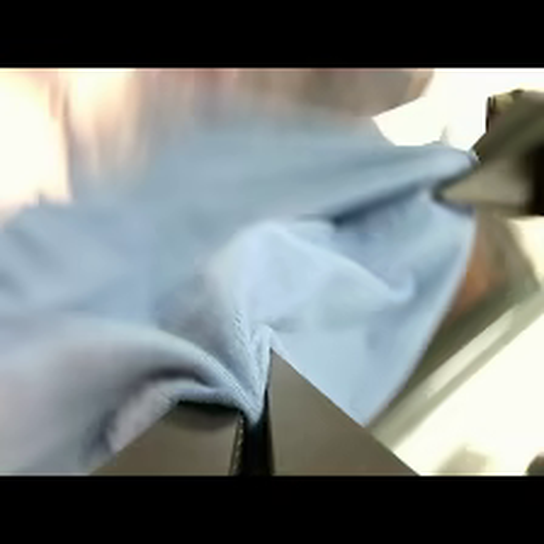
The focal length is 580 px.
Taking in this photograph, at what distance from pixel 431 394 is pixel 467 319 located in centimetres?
12.4

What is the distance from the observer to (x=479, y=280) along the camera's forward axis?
2.508 ft

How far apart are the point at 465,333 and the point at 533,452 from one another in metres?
0.16

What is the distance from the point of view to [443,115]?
2.599 ft

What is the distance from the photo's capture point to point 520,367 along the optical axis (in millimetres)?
752

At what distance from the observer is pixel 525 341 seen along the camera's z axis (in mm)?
772

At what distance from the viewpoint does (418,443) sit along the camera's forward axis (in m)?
0.64

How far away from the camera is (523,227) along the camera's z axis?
2.713ft

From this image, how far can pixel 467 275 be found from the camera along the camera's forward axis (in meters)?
0.76

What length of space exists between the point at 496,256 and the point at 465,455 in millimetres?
281

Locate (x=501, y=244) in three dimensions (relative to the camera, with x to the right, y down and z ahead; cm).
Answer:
(34.2, -5.2, 80.6)

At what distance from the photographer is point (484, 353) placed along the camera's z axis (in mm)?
732

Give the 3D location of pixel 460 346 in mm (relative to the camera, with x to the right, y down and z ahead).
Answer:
(254, 80, 717)

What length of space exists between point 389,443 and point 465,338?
0.18 m

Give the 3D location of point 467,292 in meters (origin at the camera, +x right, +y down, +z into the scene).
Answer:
(0.275, 0.014, 0.749)

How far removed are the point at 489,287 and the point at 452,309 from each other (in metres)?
0.08

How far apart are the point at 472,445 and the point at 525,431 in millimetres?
95

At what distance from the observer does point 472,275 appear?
76.0 cm
